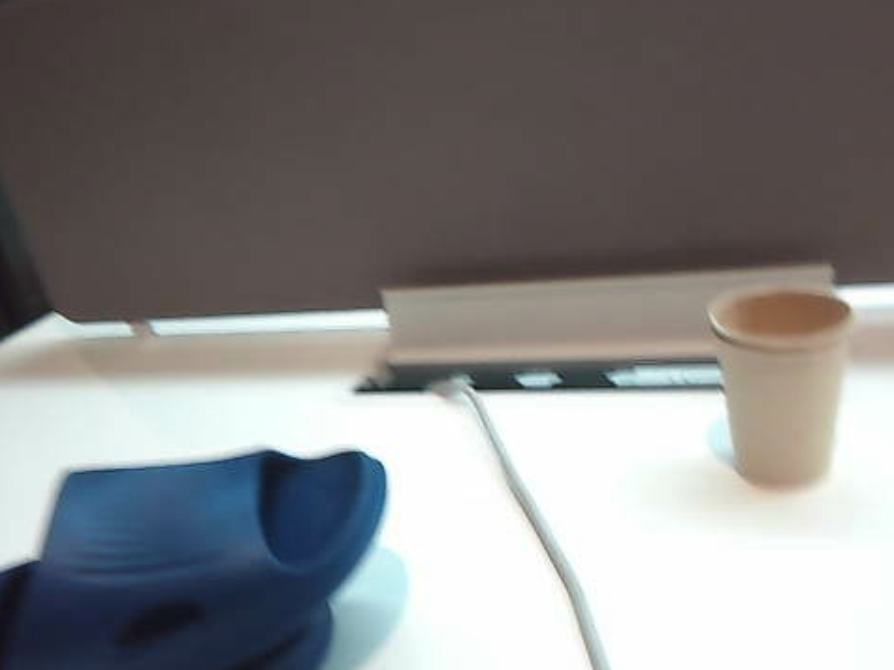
Operator: If a cursor that belongs on the slipper sat on the paper cup instead, which way would it be off, right or left?
Robot: right
Operator: To keep a napkin apart from the slipper, which side of the photo, right or left, should it be placed on?
Robot: right
Operator: To drag the paper cup toward the middle of the image, which side of it do you hold, left or right?
Robot: left
